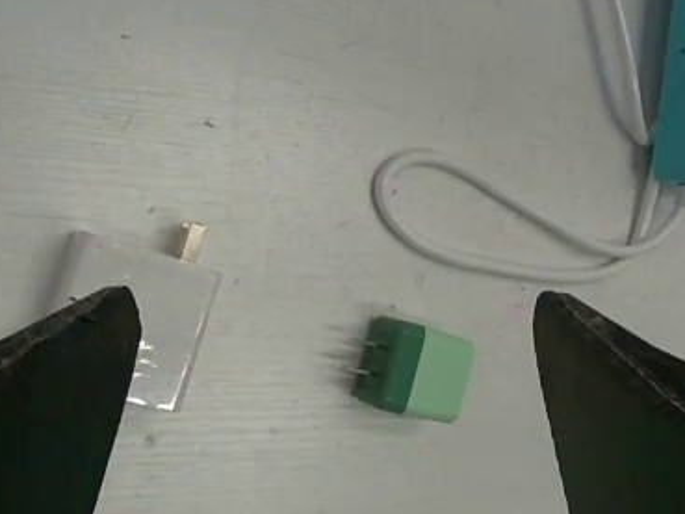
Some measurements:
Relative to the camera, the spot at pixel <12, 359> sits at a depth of 10.3cm.
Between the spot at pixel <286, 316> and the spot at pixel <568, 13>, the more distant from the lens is the spot at pixel <568, 13>.
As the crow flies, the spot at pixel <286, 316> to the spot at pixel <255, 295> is 1.8cm.
